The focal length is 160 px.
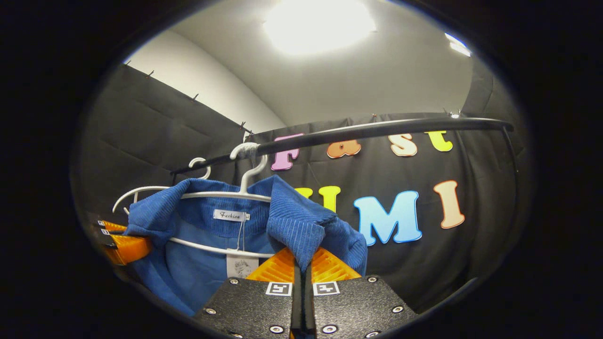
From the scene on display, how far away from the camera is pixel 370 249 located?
0.591 m

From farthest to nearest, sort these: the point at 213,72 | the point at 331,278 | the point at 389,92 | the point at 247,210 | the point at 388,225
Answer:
the point at 389,92 > the point at 213,72 > the point at 388,225 > the point at 247,210 > the point at 331,278

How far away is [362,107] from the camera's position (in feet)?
7.257

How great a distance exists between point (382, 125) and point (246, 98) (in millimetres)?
2230

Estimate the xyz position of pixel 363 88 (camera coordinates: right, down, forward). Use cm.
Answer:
(91.4, -143.8, 180.6)

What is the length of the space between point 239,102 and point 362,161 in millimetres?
1769

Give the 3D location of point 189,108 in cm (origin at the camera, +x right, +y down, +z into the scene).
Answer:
(-88.5, -56.9, 82.8)

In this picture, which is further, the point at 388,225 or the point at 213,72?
the point at 213,72

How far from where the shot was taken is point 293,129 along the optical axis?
1.179 m

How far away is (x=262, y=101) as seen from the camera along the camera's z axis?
86.23 inches

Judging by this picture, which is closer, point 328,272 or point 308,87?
point 328,272

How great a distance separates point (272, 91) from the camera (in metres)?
2.008

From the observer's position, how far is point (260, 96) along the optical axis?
2118 mm

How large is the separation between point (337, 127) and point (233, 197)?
3.327ft

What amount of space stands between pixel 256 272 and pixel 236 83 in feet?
7.646

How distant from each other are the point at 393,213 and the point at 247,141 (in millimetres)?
1298

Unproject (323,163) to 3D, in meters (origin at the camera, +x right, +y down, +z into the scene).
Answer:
(0.137, -0.070, 0.958)

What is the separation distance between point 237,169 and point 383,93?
2352 mm

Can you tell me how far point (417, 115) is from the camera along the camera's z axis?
0.830m

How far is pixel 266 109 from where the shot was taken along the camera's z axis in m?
2.252

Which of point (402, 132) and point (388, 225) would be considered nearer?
point (402, 132)

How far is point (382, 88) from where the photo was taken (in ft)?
5.656

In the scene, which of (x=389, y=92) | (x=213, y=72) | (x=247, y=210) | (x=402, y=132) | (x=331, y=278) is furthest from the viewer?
(x=389, y=92)
